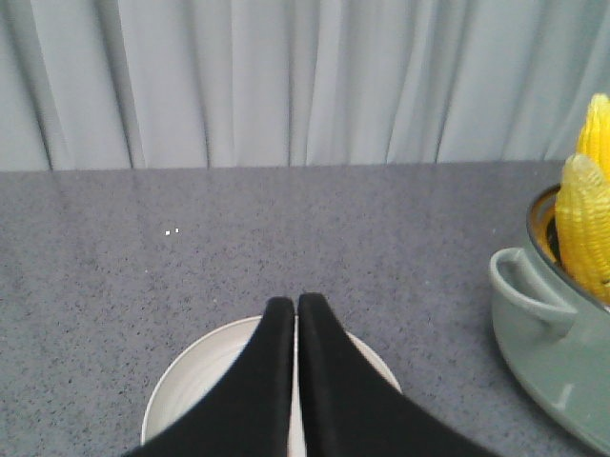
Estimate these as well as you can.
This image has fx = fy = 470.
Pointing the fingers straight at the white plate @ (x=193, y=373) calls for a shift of 3.2 in to the left and 8.1 in down.
